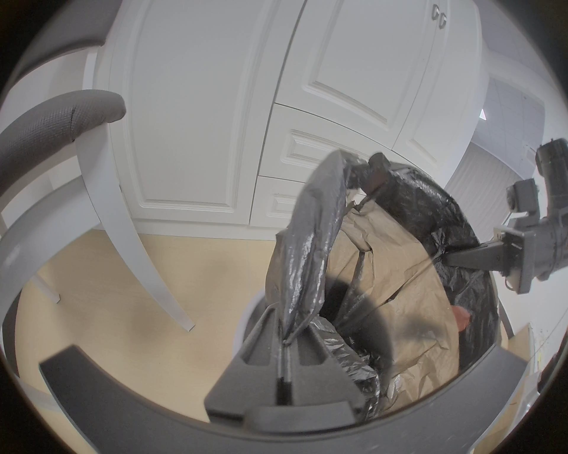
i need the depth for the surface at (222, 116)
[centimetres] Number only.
27.7

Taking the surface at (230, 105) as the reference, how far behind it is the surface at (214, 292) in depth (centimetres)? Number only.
12.3

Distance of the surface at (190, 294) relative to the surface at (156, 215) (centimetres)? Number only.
26.8

